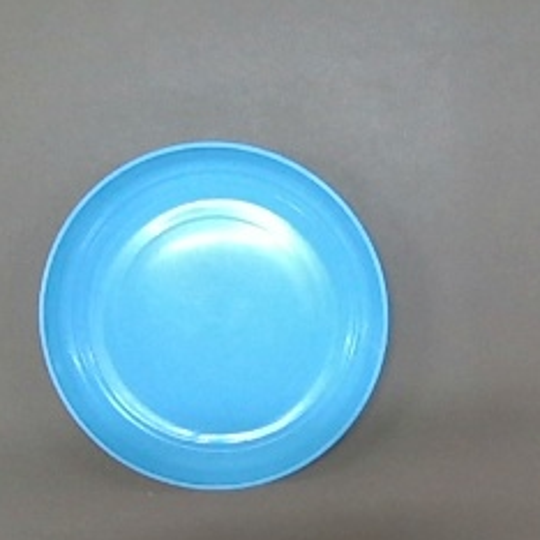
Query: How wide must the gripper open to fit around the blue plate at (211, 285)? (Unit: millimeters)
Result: 197 mm
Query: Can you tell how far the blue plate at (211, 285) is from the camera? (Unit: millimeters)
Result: 523 mm
